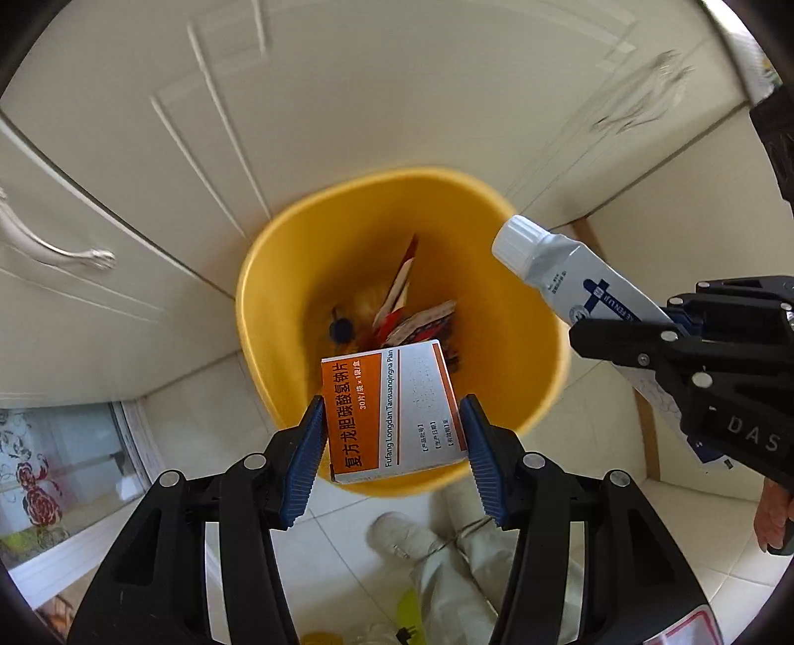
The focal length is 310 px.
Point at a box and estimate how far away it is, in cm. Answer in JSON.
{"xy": [390, 402], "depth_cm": 10.7}
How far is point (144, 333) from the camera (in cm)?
24.5
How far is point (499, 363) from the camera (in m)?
0.283
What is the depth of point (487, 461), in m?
0.079
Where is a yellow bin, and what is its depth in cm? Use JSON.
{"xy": [335, 249], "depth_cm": 24.4}
